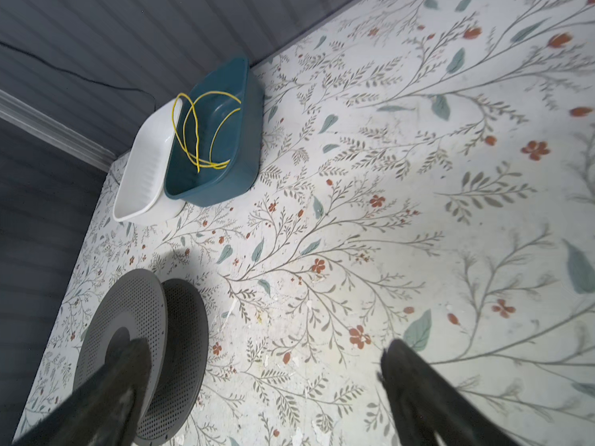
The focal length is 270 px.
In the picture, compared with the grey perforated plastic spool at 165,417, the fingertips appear higher.
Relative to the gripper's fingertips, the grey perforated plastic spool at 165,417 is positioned 12.4cm to the left, 29.0cm down and 12.5cm forward.
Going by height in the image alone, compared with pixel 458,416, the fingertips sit higher.
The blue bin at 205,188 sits 37.1cm from the camera.
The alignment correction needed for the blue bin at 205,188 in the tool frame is 8.1cm to the left and 6.4cm down.
